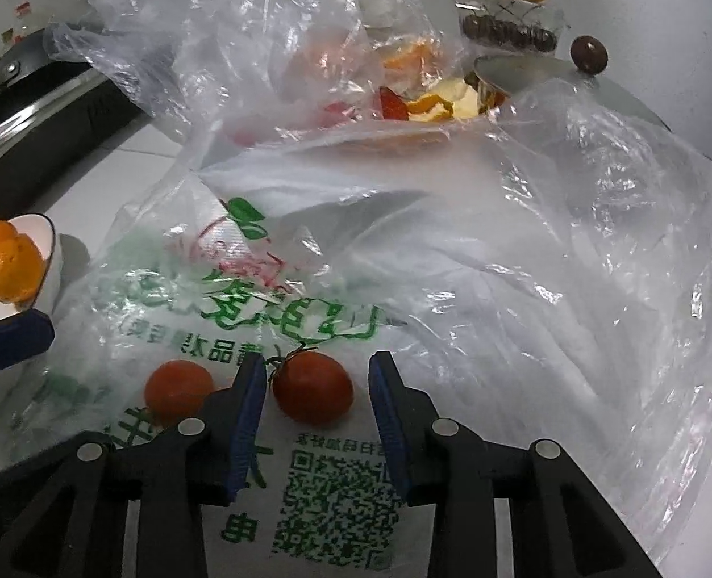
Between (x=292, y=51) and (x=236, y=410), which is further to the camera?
(x=292, y=51)

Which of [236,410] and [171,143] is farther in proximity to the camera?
[171,143]

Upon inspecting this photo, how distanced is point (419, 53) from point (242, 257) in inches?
9.74

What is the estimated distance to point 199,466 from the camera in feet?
0.216

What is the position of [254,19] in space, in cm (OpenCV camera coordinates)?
(-6.3, -18.1, 17.6)

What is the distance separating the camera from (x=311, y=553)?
9.4cm

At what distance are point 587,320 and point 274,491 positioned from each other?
5.08 inches

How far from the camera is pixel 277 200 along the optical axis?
5.22 inches

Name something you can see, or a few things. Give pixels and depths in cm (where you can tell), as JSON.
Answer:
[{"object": "printed plastic bag", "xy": [322, 494], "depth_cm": 10.8}, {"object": "crumpled clear bag", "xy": [219, 22]}]

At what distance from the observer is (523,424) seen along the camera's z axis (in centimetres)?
10.9

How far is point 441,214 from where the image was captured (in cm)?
11.0

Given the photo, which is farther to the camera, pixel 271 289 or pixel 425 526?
pixel 271 289

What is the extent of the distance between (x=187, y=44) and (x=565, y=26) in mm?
357

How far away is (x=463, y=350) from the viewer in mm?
130

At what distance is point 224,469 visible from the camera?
0.067 metres

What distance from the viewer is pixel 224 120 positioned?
8.06 inches

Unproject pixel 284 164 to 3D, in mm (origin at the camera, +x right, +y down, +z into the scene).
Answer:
(-27, -48, 127)

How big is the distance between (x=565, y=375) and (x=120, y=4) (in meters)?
0.333
